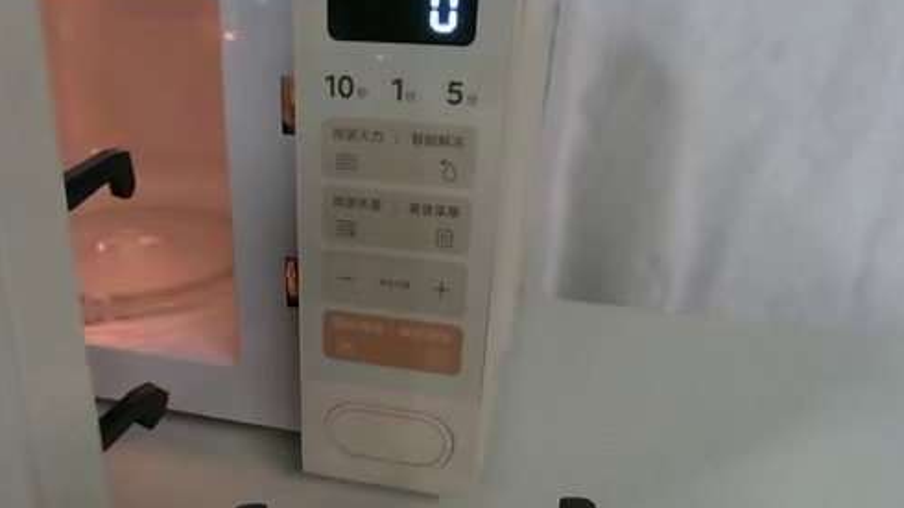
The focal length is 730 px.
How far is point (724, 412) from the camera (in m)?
0.421
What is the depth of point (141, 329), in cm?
39.5
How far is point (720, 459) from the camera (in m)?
0.381
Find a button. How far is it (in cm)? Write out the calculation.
Position in the image: (388, 436)
Opposite edges: (325, 424), (452, 445)
Size in the image = sqrt((452 - 325)^2 + (445 - 424)^2) = 129 px
Physical size: about 5.7 cm
Depth = focal length * physical size / size in the image = 730 * 5.7 / 129 = 32.3 cm
